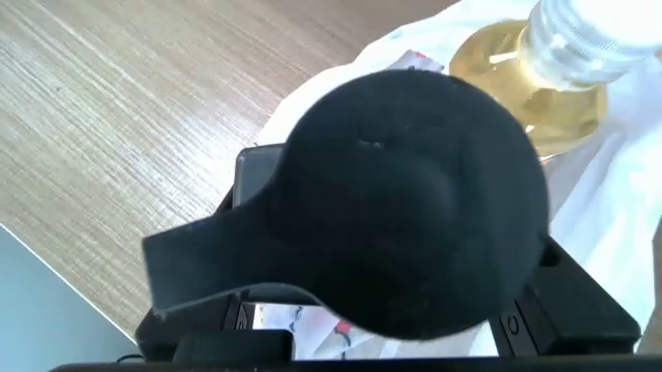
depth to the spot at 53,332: 0.19 m
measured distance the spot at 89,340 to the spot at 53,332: 0.02 m
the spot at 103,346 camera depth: 0.19 m
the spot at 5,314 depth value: 0.19 m
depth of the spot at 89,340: 0.19 m
